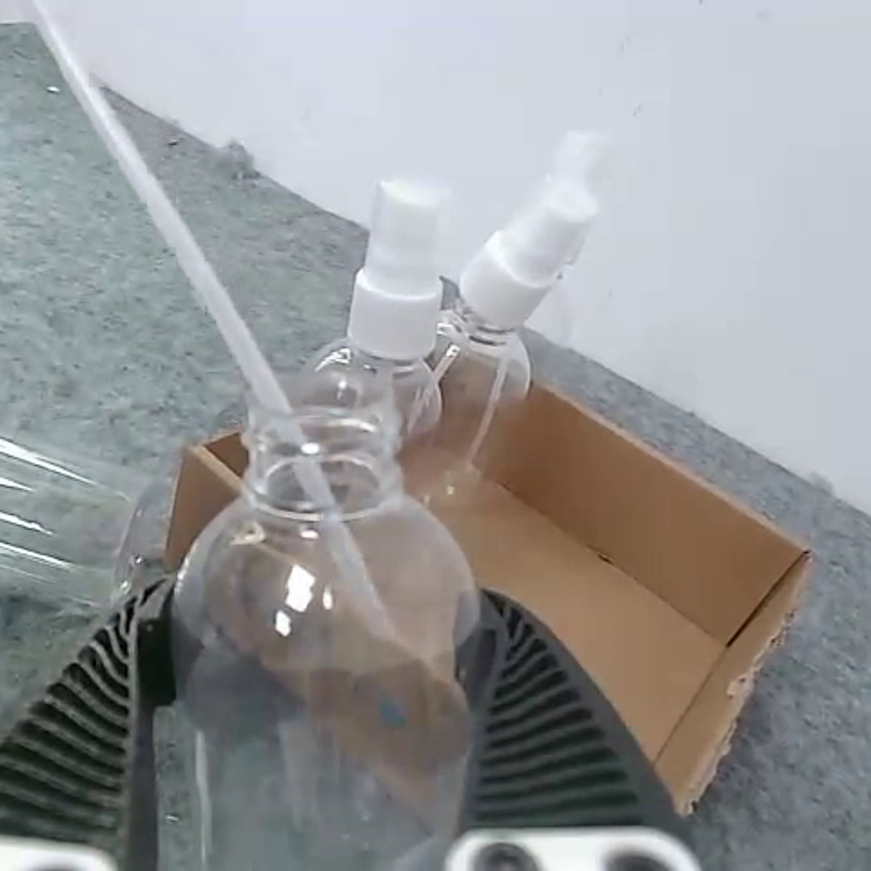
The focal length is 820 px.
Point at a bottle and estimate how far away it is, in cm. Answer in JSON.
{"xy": [327, 706], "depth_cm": 10.8}
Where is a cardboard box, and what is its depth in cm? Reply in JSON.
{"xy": [670, 588], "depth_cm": 33.4}
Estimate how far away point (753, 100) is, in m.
0.410
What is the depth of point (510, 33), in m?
0.466
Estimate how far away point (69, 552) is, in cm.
27.8
